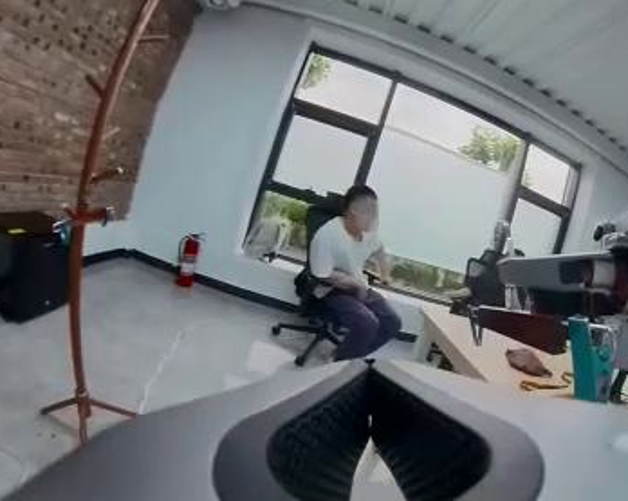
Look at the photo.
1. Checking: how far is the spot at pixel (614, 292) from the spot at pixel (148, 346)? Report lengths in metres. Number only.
1.83
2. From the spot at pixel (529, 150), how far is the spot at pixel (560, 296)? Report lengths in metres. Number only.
3.28
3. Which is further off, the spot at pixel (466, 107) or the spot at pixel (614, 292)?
spot at pixel (466, 107)
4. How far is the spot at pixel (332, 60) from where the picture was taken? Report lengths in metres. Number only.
2.34
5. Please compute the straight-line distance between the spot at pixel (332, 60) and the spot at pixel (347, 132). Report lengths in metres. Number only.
0.78
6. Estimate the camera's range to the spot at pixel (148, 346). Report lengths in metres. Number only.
1.44
